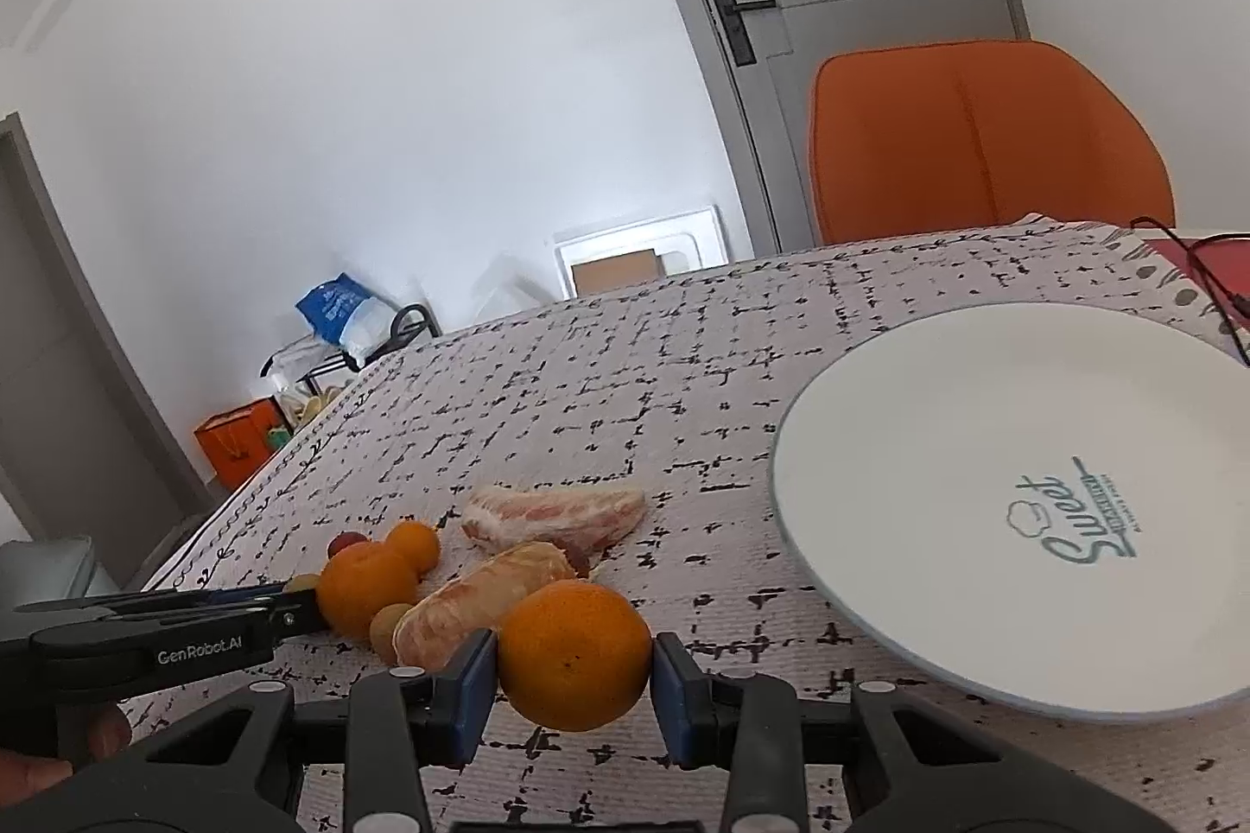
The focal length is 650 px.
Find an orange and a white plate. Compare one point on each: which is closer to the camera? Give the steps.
Orange: pixel (575, 646), depth: about 11.9 cm
White plate: pixel (1017, 491), depth: about 18.9 cm
Comparison: 11.9 < 18.9
Closer to the camera: orange
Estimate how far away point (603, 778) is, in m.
0.17
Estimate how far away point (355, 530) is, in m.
0.32
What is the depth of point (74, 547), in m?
1.23
